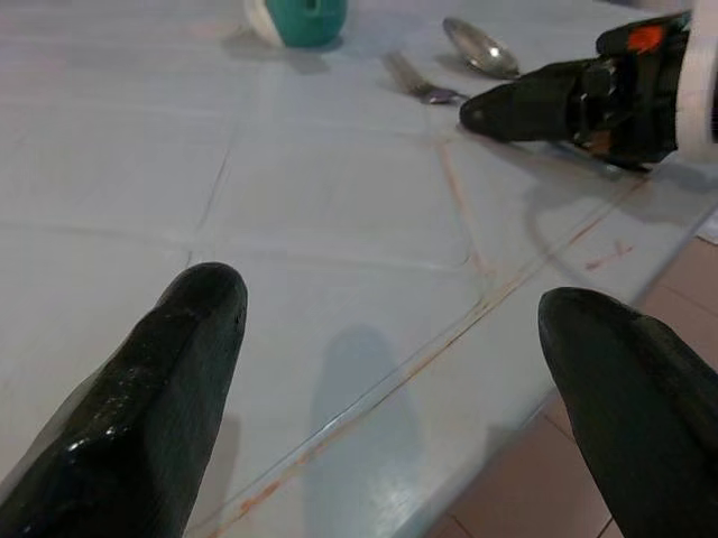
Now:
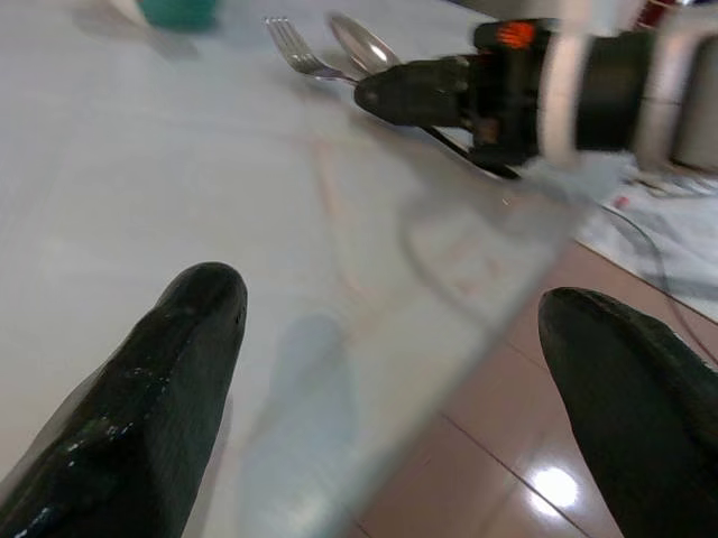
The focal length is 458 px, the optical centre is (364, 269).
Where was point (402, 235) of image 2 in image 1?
[528, 221]
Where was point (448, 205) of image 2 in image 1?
[574, 193]
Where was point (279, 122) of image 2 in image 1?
[405, 123]
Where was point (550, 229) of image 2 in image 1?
[687, 214]
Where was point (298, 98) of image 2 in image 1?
[420, 100]
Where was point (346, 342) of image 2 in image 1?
[481, 315]
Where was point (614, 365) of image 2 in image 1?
on the gripper
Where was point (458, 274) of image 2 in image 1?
[588, 257]
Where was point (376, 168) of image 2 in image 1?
[499, 161]
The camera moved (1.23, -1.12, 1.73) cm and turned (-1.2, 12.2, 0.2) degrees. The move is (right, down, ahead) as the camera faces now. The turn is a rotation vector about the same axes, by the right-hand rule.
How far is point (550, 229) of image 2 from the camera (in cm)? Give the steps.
Match in image 1: (687, 214)
Lens distortion: small
Without the rotation = (687, 214) rotated by (1.2, -12.2, -0.2) degrees = (559, 210)
Disparity in y = 210 - 229 = -19 px
Pixels from centre = 210 - 269 = -59 px
Depth = (focal length × move down - pixels from centre × move ahead) / disparity = (458 × (-1.12) - (-59) × 1.73) / (-19) = (-512.96 - (-102.07)) / (-19) = -410.89 / (-19) = 21.6 cm
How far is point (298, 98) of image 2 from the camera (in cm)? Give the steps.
Match in image 1: (420, 100)
Lens distortion: small
Without the rotation = (420, 100) rotated by (1.2, -12.2, -0.2) degrees = (322, 90)
Disparity in x = 322 - 298 = 24 px
Pixels from centre = 322 - 364 = -42 px
Depth = (focal length × move right - pixels from centre × move ahead) / disparity = (458 × 1.23 - (-42) × 1.73) / 24 = (563.34 - (-72.66)) / 24 = 636 / 24 = 26.5 cm
